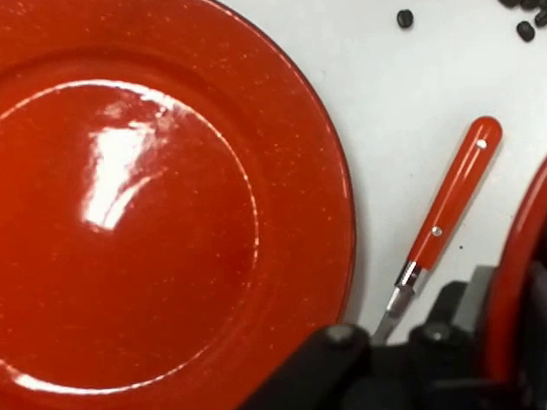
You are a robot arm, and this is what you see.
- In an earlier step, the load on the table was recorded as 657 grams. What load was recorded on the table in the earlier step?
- The recorded load was 657 grams.
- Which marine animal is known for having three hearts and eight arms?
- The octopus
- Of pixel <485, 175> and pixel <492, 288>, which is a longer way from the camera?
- Pixel <485, 175>, it's more distant.
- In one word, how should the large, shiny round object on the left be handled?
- Carefully
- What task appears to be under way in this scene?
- The gripper appears to be manipulating items on a table, possibly picking up or placing the utensil or the round red object at the right edge.
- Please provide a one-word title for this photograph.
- Tableware
